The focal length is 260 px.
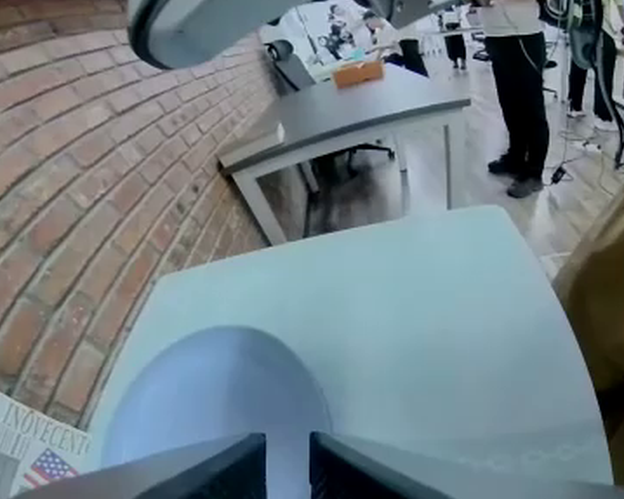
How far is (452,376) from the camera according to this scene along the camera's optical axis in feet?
0.653

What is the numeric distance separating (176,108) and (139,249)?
1.685ft

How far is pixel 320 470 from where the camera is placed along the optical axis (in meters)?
0.077

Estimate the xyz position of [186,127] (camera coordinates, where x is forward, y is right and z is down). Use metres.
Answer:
(0.788, -0.387, -0.406)

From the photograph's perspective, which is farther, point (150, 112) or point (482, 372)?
point (150, 112)

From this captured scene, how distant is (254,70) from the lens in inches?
64.29

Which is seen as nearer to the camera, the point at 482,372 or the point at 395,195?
the point at 482,372

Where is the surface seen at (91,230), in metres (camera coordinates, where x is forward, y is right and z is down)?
(0.406, -0.407, -0.056)

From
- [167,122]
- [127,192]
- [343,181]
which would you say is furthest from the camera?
[343,181]

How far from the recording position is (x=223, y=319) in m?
0.346

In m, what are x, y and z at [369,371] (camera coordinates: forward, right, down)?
(0.228, 0.056, 0.112)

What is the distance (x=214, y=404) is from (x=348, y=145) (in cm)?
82.3

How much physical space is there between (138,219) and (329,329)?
1.637 ft

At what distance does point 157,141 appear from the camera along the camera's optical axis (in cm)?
64.2

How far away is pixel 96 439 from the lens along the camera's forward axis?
0.808 feet

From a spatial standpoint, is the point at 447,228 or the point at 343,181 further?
the point at 343,181

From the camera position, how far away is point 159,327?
15.17 inches

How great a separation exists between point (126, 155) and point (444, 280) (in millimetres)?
672

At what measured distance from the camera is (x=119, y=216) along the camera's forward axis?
0.477 m

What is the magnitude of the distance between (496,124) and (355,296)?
2907 mm

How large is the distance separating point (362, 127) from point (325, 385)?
0.776 m

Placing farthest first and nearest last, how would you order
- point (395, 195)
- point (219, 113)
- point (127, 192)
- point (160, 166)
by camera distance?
1. point (395, 195)
2. point (219, 113)
3. point (160, 166)
4. point (127, 192)

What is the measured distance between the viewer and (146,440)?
21.8 centimetres
